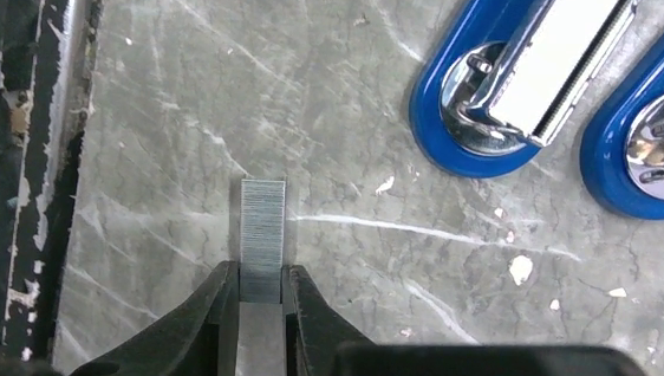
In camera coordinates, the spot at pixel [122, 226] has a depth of 15.0cm.
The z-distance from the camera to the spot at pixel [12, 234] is 15.0cm.
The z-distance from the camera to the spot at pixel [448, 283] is 15.4cm.
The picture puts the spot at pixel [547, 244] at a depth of 15.2cm.
